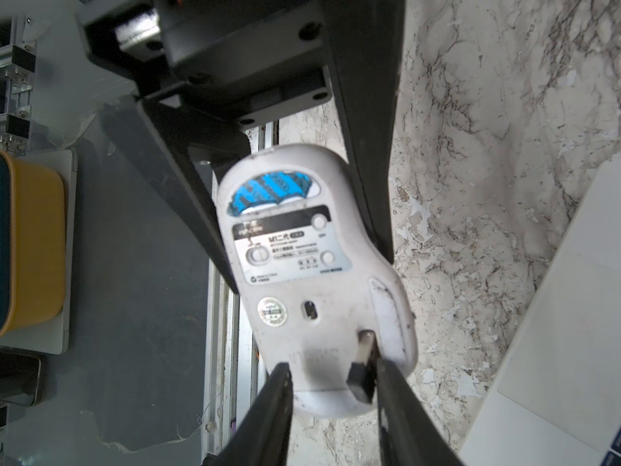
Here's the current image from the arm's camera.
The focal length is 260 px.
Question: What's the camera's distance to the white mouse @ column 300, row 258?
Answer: 92mm

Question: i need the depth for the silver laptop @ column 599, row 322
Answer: 209mm

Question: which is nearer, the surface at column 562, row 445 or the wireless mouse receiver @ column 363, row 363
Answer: the wireless mouse receiver @ column 363, row 363

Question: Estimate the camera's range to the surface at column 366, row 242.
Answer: 87mm

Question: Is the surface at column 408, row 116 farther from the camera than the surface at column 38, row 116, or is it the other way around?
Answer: the surface at column 38, row 116

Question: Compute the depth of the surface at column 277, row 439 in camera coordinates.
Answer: 79mm

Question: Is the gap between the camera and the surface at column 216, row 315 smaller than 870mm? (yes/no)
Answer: yes

